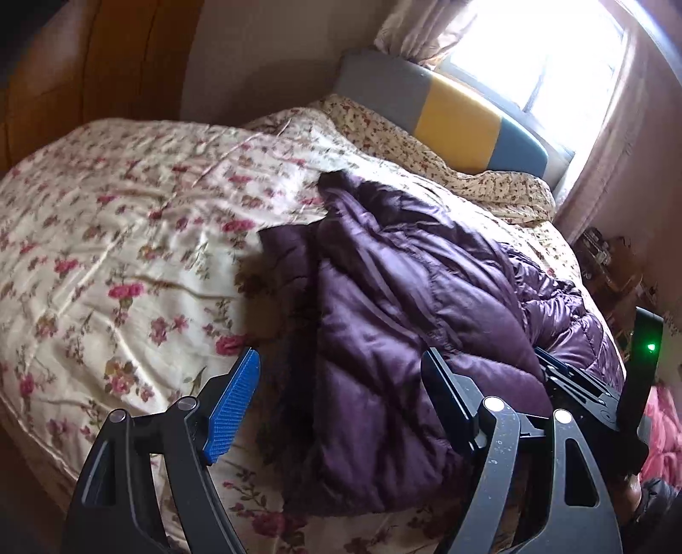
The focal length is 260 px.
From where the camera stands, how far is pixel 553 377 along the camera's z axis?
143mm

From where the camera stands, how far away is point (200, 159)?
0.312 m

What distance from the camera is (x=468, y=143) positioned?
935 mm

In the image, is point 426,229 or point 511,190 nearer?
point 426,229

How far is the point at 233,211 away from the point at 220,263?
0.253 ft

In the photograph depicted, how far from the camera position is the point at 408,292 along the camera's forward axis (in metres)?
0.156

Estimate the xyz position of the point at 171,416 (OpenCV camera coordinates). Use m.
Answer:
(-0.052, 0.040, 0.061)

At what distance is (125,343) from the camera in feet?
0.410

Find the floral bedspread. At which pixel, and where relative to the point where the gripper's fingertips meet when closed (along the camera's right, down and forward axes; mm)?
(127,238), offset (-202, -78, 55)

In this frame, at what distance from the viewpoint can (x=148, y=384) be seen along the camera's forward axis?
0.382ft

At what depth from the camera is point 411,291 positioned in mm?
157

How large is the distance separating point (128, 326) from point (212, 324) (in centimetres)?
6.4

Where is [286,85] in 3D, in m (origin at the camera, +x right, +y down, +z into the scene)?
(-0.293, -1.064, 1.088)

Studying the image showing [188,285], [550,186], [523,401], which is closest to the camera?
[523,401]

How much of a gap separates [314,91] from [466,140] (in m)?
0.812

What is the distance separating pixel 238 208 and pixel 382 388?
226 mm

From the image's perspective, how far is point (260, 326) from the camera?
0.569ft

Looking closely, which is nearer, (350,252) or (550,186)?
(350,252)
